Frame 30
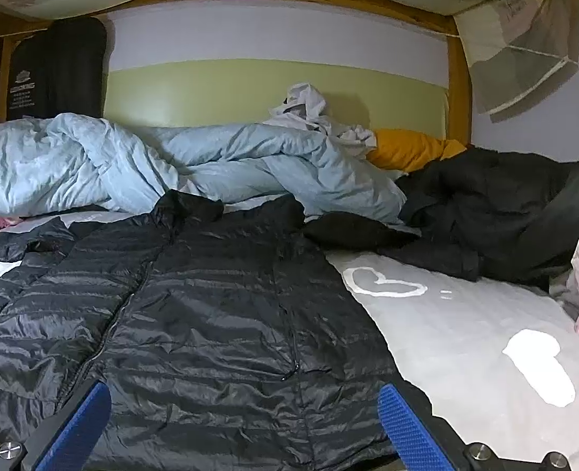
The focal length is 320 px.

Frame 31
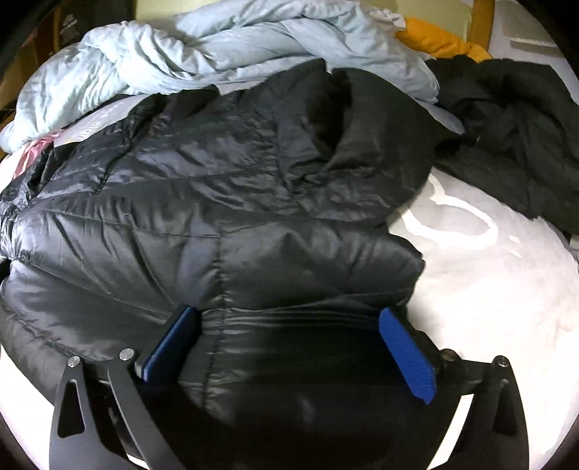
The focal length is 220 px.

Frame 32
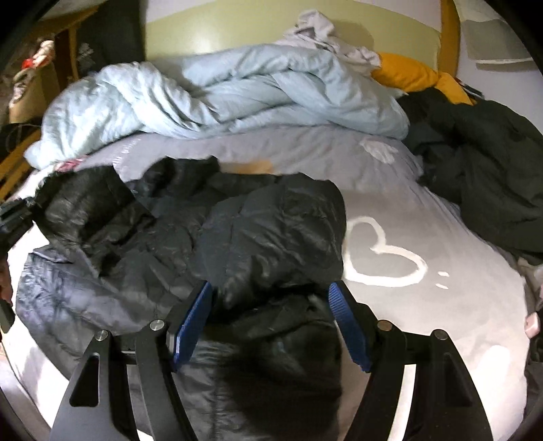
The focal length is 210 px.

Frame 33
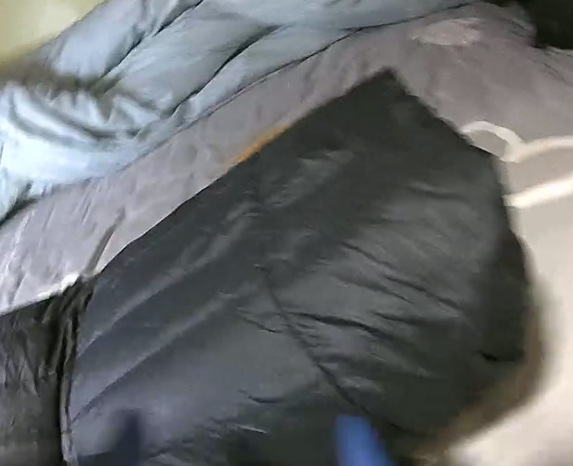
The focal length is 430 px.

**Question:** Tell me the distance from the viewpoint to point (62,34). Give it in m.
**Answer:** around 0.704 m

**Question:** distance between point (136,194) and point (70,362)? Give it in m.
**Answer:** around 0.319 m

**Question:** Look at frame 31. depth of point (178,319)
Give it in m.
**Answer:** around 0.087 m

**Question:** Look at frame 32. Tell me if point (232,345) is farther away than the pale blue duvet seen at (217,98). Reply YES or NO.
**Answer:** NO

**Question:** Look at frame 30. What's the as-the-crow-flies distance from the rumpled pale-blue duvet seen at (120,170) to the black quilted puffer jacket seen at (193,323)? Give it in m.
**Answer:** around 0.684 m

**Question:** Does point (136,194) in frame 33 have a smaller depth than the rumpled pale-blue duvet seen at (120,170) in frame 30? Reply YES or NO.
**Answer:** YES

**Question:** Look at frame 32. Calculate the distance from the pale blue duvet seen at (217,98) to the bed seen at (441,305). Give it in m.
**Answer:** around 0.673 m

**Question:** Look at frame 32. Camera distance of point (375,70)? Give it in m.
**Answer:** around 0.532 m

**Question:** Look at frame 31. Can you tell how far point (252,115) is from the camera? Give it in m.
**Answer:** around 0.191 m

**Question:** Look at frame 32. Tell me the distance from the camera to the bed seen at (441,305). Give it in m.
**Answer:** around 0.178 m

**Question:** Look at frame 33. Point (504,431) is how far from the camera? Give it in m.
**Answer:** around 0.149 m

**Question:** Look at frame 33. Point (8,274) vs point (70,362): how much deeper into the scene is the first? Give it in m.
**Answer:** around 0.308 m

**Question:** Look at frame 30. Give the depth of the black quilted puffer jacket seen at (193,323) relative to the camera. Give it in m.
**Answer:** around 0.295 m

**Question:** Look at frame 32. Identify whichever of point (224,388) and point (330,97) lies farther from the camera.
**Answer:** point (330,97)

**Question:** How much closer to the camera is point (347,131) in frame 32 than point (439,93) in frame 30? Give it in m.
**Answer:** 0.690 m

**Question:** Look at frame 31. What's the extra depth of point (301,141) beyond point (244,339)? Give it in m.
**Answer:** around 0.053 m

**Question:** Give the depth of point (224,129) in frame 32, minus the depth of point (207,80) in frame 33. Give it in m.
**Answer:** -0.120 m

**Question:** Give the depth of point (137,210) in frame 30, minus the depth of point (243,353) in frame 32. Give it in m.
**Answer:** 0.666 m

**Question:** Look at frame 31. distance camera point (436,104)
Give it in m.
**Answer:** around 0.418 m

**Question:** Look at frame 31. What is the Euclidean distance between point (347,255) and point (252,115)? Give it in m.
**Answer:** around 0.174 m

